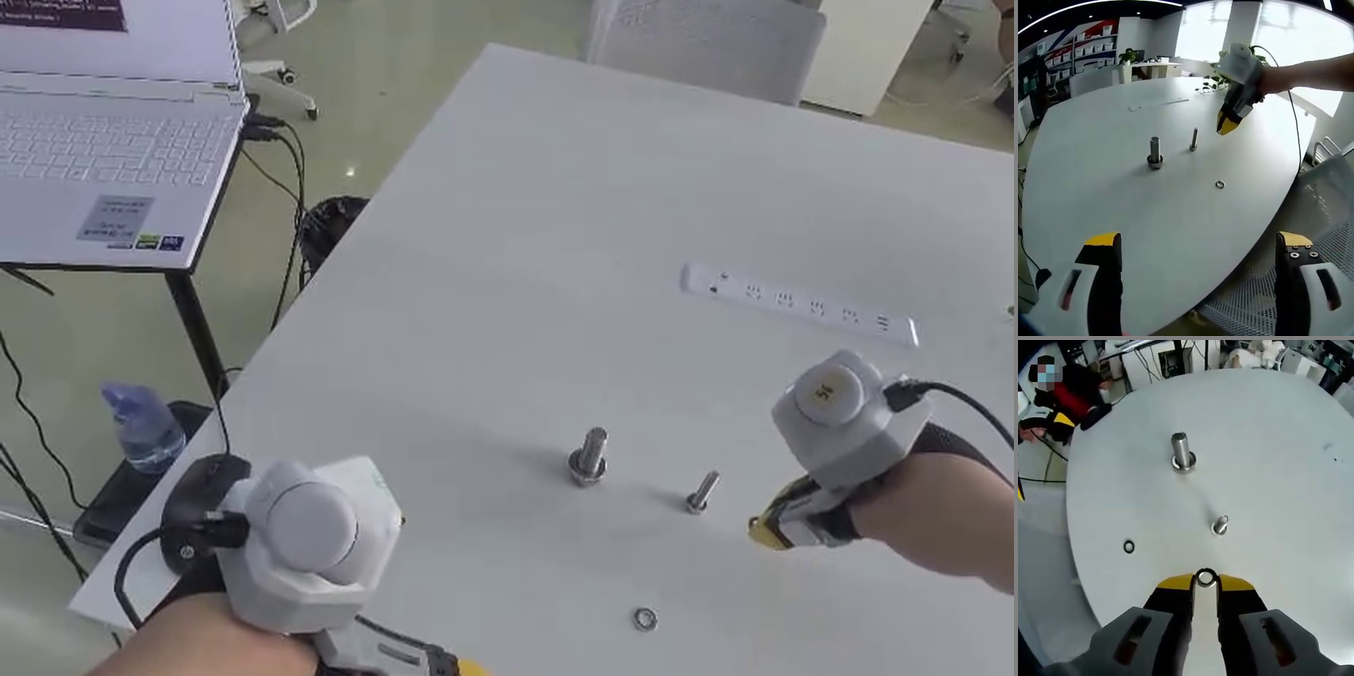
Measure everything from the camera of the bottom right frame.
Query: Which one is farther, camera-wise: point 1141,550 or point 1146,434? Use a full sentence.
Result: Of point 1141,550 and point 1146,434, the one farther from the camera is point 1146,434.
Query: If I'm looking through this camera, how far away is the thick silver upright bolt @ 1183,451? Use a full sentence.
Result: The camera is separated from the thick silver upright bolt @ 1183,451 by 17.7cm.
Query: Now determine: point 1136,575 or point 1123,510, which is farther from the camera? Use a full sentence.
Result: Of point 1136,575 and point 1123,510, the more remote from the camera is point 1123,510.
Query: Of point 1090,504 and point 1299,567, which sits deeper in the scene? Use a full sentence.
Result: Out of point 1090,504 and point 1299,567, the one further from the camera is point 1090,504.
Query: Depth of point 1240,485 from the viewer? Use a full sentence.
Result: Along the camera's viewing axis, point 1240,485 is 20.5cm out.
